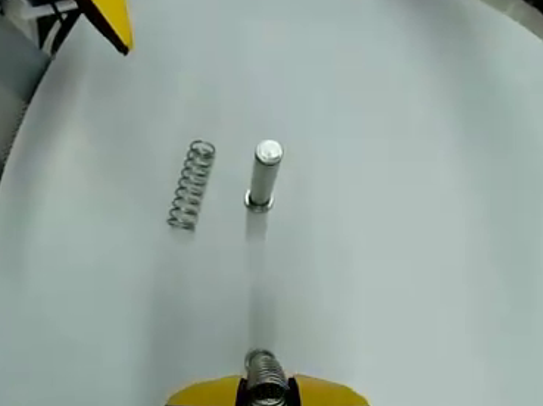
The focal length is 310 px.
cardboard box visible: False
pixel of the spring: (265, 384)
